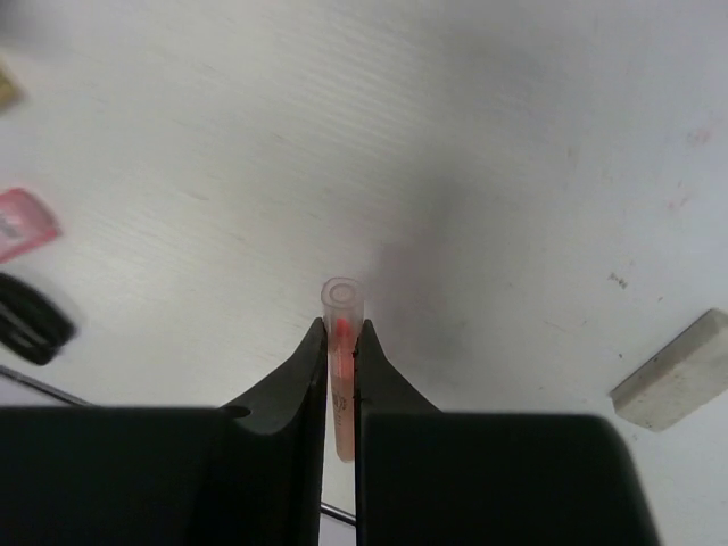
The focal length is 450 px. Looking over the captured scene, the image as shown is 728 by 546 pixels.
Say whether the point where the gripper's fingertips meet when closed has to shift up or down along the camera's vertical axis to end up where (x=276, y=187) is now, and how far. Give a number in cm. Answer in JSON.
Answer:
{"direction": "up", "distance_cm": 5.1}

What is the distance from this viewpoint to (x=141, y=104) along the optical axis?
0.160 metres

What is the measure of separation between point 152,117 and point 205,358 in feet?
0.433

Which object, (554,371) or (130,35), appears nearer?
(130,35)

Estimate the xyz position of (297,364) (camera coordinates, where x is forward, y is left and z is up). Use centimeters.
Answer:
(10.4, 1.6, -2.0)

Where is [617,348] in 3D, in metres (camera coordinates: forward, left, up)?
(0.172, -0.098, -0.027)

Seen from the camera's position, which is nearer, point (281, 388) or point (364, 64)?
point (281, 388)

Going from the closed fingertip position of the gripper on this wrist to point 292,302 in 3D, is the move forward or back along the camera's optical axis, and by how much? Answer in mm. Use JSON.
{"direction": "forward", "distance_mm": 51}

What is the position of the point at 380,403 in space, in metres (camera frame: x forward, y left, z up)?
(0.083, -0.003, -0.023)

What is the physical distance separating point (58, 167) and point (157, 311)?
3.13 inches

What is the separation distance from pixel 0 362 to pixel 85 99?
0.244 metres

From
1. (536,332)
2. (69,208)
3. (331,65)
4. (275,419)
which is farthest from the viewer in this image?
(69,208)

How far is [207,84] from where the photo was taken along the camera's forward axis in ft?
0.489

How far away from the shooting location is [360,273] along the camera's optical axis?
7.13 inches

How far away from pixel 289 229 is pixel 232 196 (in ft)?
0.084

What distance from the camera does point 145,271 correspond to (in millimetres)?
213

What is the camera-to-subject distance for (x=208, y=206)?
18.0 cm

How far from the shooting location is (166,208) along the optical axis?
186 mm

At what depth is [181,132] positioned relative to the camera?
16.3cm

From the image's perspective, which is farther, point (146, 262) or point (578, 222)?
point (146, 262)

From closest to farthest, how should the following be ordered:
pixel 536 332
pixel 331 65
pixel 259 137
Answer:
pixel 331 65
pixel 259 137
pixel 536 332

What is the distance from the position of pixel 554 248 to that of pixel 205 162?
0.430ft

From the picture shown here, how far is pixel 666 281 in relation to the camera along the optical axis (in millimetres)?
150

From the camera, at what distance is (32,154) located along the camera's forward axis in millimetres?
187

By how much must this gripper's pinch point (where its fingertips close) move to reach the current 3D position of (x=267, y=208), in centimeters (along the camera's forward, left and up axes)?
(2.4, 3.1, 4.4)

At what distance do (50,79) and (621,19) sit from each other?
7.42 inches

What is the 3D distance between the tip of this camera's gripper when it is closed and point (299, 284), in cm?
5.1
